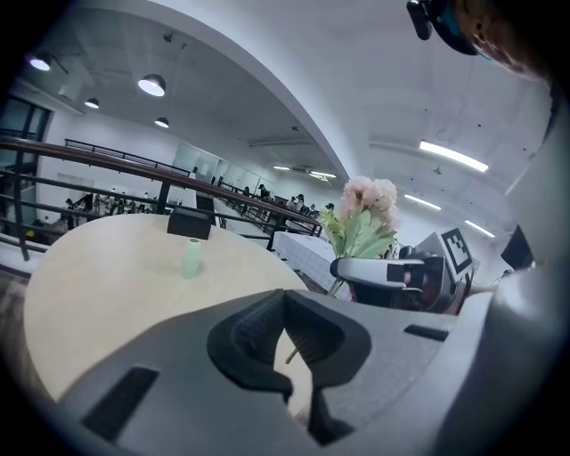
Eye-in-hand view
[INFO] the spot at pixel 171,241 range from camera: 1.5 ft
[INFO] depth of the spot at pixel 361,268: 0.4 ft
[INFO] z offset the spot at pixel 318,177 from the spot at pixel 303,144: 3.7 ft
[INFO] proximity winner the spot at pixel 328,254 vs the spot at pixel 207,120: the spot at pixel 328,254
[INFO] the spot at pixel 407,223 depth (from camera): 12.9 ft
